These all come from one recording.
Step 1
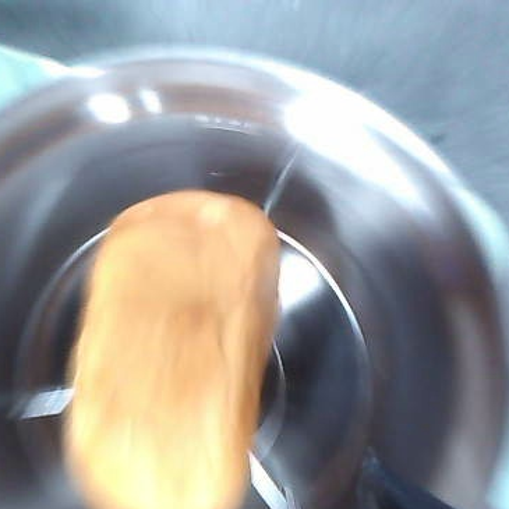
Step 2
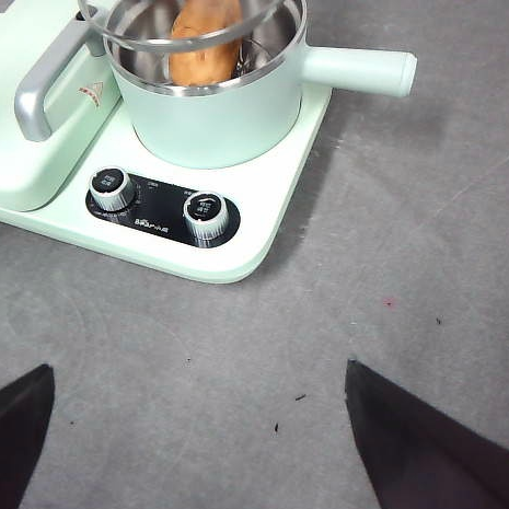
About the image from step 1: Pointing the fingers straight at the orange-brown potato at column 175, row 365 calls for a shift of 0 millimeters left and 11 millimeters up.
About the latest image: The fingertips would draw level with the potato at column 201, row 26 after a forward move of 317 millimeters.
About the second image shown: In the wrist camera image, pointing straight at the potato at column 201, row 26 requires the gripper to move up.
